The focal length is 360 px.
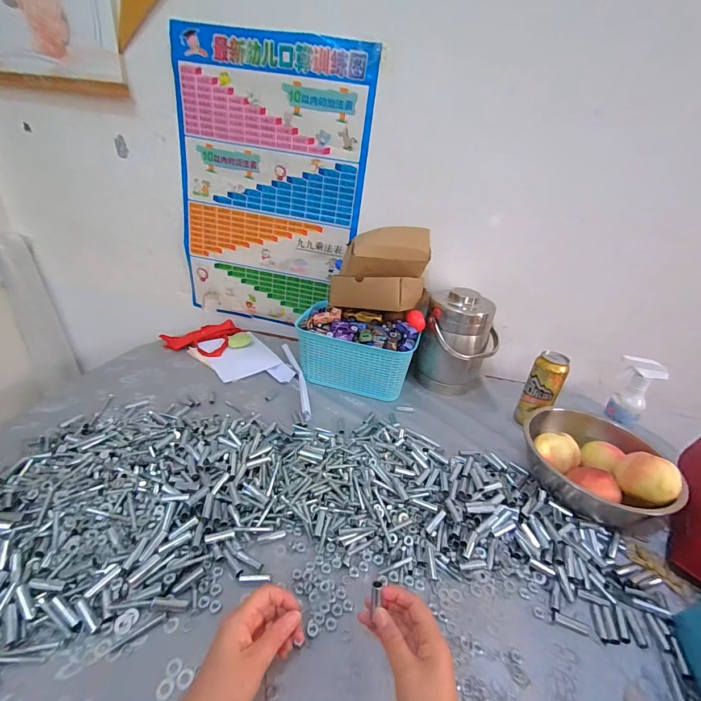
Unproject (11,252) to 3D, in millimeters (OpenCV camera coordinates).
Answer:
(-1051, -303, 1103)

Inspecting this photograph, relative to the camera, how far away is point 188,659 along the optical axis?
38.2 centimetres

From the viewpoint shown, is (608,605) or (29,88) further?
(29,88)

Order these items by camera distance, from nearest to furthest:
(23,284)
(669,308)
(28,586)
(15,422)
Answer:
1. (28,586)
2. (15,422)
3. (669,308)
4. (23,284)

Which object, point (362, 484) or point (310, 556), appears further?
point (362, 484)

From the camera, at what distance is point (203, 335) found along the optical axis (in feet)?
3.178

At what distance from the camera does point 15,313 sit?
1.156 meters

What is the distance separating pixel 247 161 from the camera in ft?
2.832

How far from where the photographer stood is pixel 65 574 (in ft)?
1.392

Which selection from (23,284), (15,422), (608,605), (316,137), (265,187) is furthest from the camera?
(23,284)

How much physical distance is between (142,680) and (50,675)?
0.091 metres

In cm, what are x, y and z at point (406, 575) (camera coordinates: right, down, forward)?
(7.5, 30.0, 47.5)

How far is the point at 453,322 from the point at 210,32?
82.0 cm

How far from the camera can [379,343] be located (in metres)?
0.767

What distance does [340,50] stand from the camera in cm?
71.8

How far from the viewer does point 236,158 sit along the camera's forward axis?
2.841 ft

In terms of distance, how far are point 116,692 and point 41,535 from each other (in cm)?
21.3

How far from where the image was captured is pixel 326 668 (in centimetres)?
38.8

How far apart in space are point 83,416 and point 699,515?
1.034 meters

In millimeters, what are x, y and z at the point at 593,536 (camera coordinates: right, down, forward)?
(365, 279, 535)

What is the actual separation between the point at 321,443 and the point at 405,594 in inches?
12.35

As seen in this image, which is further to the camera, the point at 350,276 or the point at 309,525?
the point at 350,276

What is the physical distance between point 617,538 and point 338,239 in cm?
80.2
